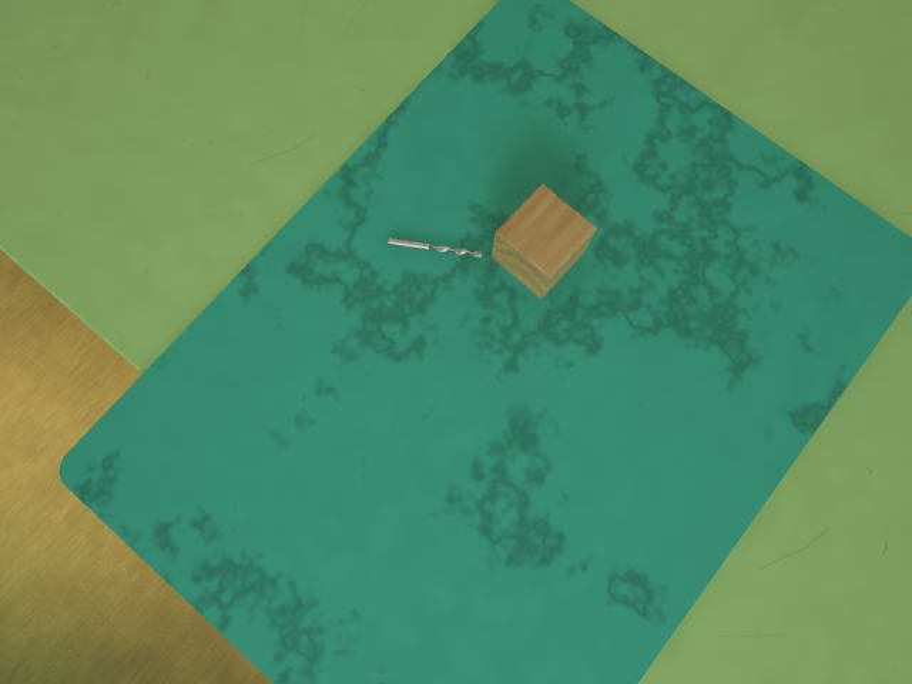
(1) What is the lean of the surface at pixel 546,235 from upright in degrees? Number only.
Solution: 90
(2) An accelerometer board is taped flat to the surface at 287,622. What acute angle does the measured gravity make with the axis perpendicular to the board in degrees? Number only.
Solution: 0
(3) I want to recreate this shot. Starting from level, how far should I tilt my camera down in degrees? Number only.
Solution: 77
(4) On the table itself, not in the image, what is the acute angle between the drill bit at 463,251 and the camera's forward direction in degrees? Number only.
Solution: 83
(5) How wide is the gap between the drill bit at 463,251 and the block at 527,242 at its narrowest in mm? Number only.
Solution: 6
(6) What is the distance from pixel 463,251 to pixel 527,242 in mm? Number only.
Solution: 51
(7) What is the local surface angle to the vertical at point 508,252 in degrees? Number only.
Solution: 1
